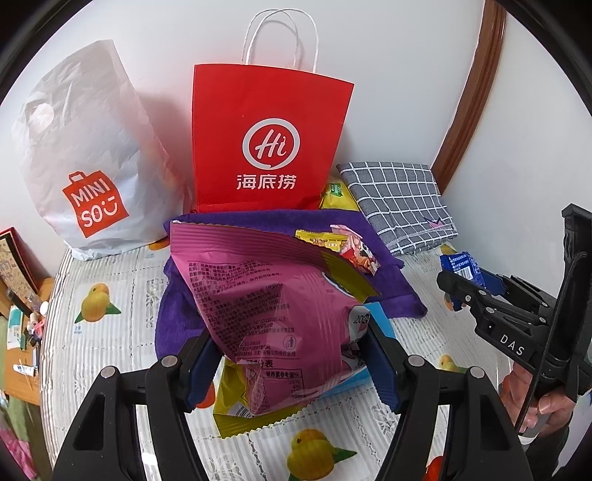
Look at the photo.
Prompt: Measure how far the spot at (306,188) and the spot at (345,438) are from each other.
(A) 7.1 inches
(B) 14.8 inches
Response: (B)

Prompt: What's the length of the vector from the spot at (387,383) to the large pink snack bag at (270,307)?
(A) 1.5 inches
(B) 2.2 inches
(C) 3.1 inches
(D) 4.4 inches
Response: (B)

Prompt: quick check: the spot at (345,438) or the large pink snack bag at (270,307) closer to cam?
(A) the spot at (345,438)
(B) the large pink snack bag at (270,307)
Response: (B)

Prompt: which is nearer, the spot at (340,94) or the spot at (319,367)
(A) the spot at (340,94)
(B) the spot at (319,367)
Response: (B)

